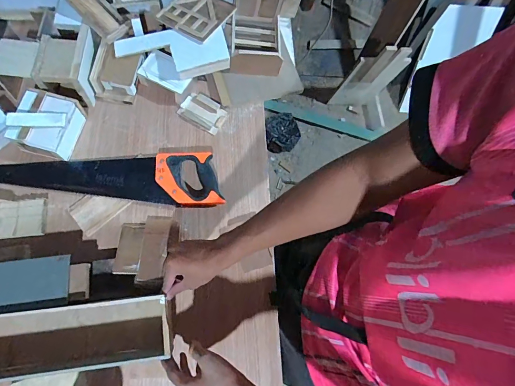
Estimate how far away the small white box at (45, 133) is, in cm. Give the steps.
Edge pixels: (16, 109), (79, 137)
Physical size ~ 14.8 cm
Apparent size = sqrt((79 - 16)**2 + (137 - 109)**2) = 69 px
Focal length ~ 310 px
Depth = focal length * physical size / apparent size = 310 * 14.8 / 69 = 66.5 cm
